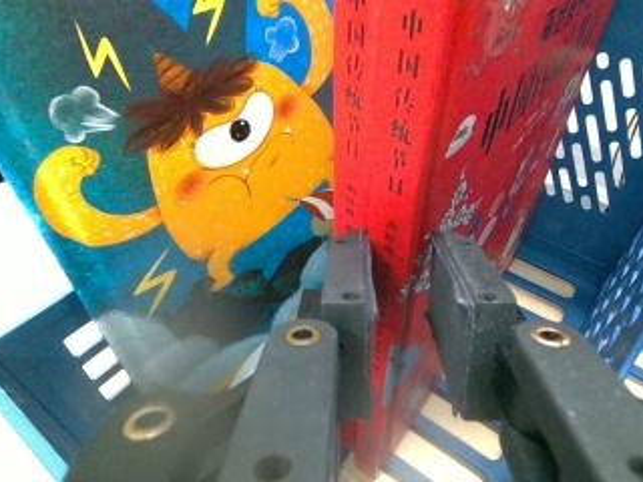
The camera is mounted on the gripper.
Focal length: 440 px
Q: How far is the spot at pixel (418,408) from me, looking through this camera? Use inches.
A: approx. 7.9 inches
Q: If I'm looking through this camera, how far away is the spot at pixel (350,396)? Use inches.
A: approx. 3.1 inches
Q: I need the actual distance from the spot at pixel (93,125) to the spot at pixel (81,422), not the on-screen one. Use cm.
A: approx. 12.4 centimetres
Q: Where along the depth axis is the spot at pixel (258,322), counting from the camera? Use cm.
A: approx. 21.3 centimetres
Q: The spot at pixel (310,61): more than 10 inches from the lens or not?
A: no
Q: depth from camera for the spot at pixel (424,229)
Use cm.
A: approx. 8.9 centimetres
